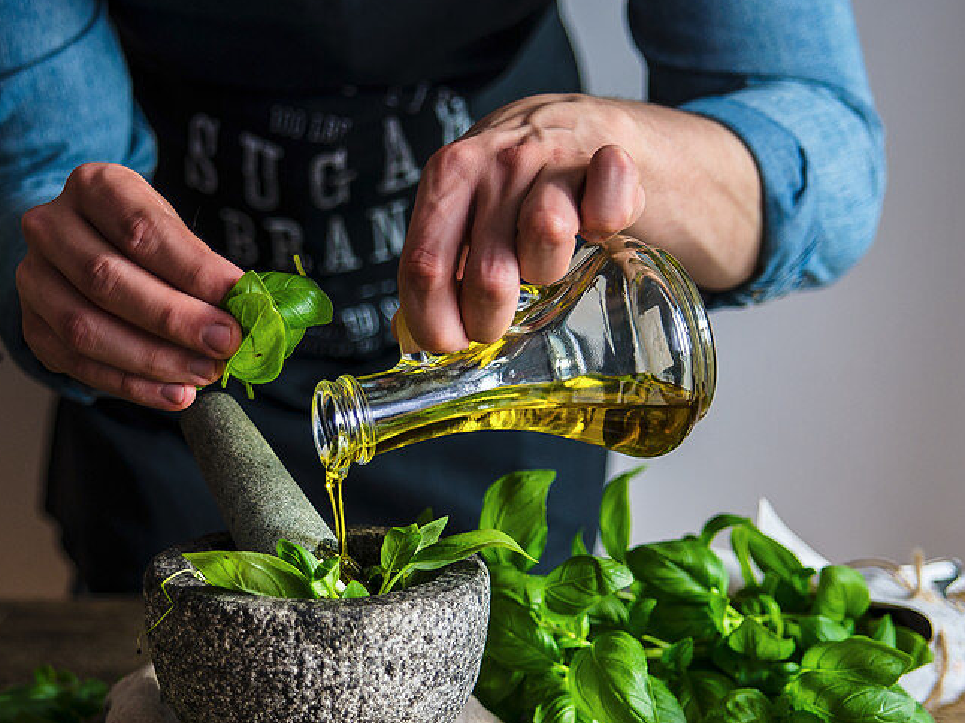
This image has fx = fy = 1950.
The camera depth at the granite mortar bowl is 79 cm.
